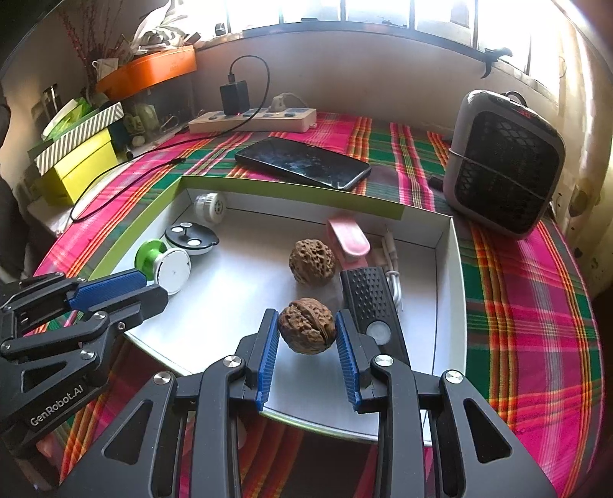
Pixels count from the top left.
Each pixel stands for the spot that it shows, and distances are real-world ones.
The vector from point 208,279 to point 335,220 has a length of 0.10 m.
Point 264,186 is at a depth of 0.18 m.
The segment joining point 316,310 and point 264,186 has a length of 0.11 m.
